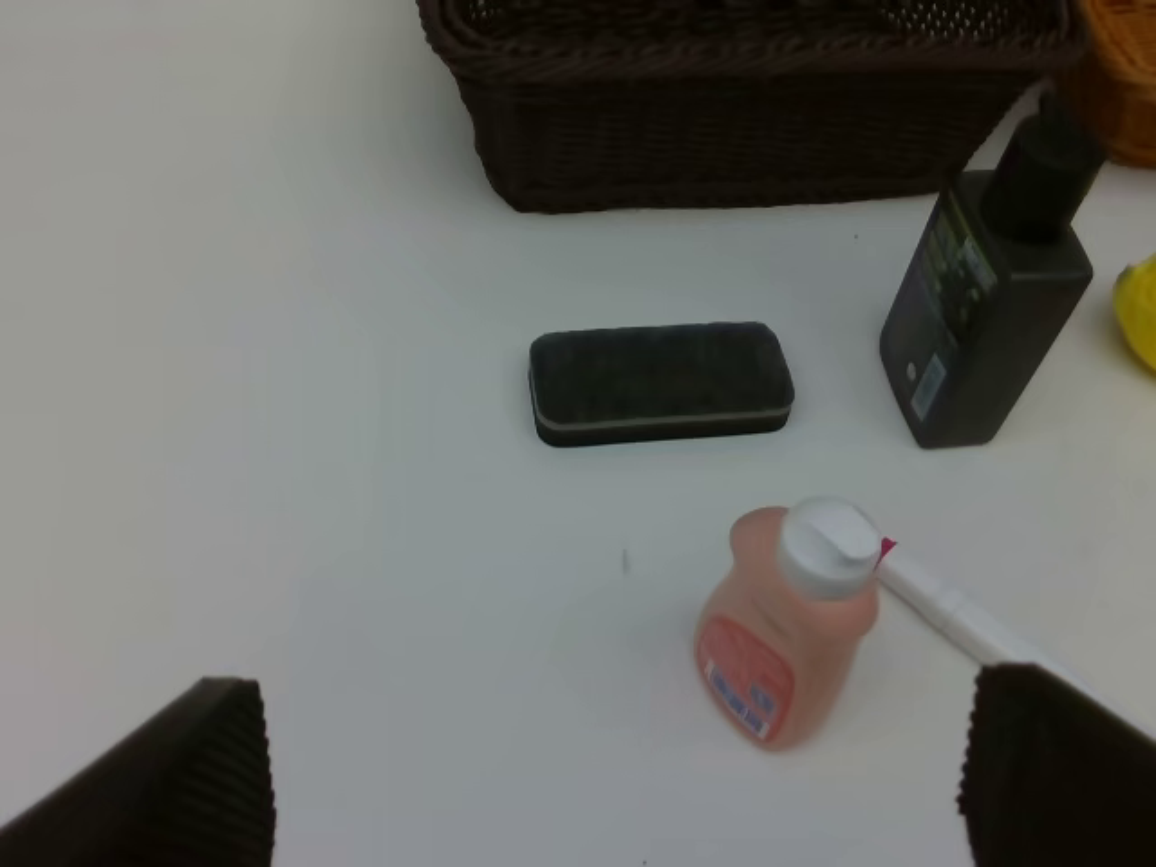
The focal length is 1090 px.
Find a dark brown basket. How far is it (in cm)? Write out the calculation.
Position in the image: (607, 103)
Endpoints: (466, 106), (1008, 106)
Apparent size = 1008 − 466 = 542 px
Actual size ≈ 22.4 cm
Distance from the camera = focal length × actual size ÷ apparent size = 1090 × 22.4 ÷ 542 = 45.0 cm
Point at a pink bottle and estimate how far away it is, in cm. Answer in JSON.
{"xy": [764, 667], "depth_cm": 33.4}
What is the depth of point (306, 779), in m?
0.336
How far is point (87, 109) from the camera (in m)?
0.530
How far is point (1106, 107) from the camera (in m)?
0.516
